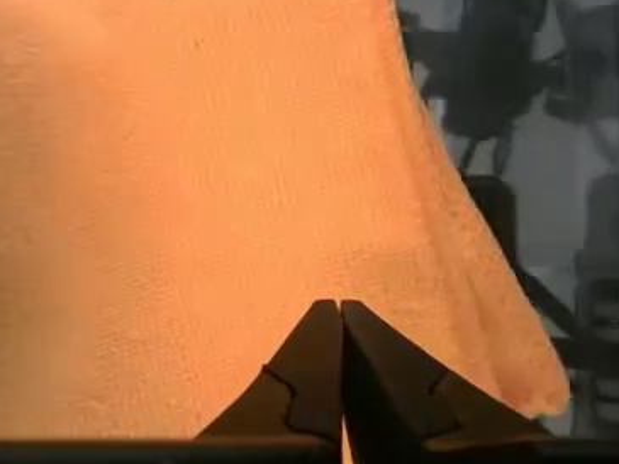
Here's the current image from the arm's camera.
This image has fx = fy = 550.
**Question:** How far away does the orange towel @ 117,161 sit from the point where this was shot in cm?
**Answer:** Approx. 14.4 cm.

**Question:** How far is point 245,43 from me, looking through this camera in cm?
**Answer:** Approx. 13.7 cm.

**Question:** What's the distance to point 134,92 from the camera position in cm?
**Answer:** Approx. 14.3 cm.

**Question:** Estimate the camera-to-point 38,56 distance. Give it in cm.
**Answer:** Approx. 14.1 cm.

